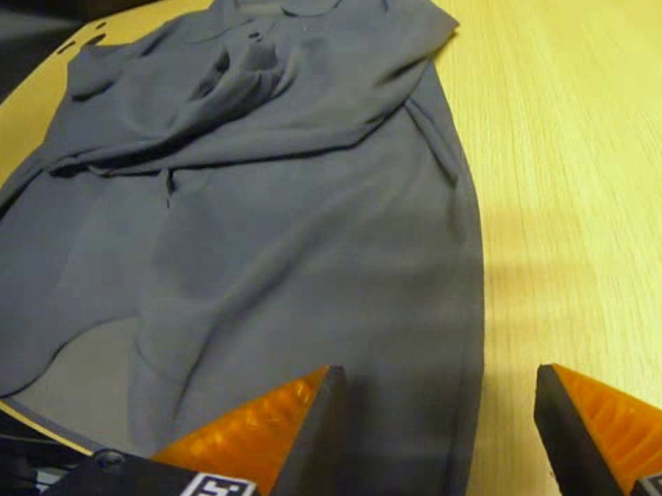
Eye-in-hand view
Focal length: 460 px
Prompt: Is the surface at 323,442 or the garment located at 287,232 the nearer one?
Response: The surface at 323,442.

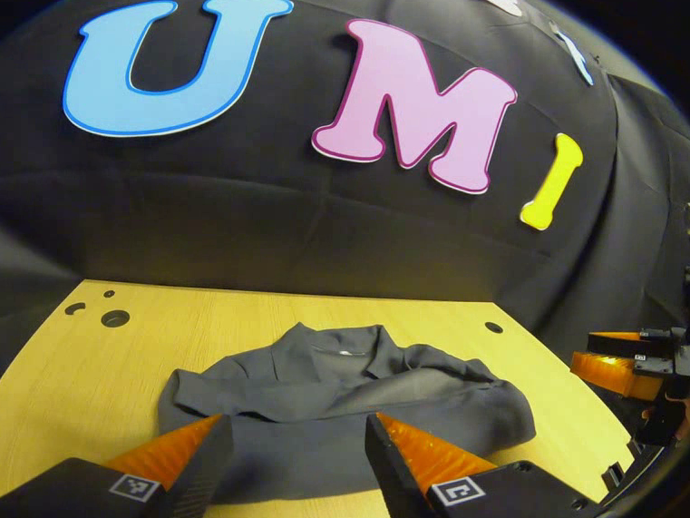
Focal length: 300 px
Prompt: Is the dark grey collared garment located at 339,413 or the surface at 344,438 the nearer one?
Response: The surface at 344,438.

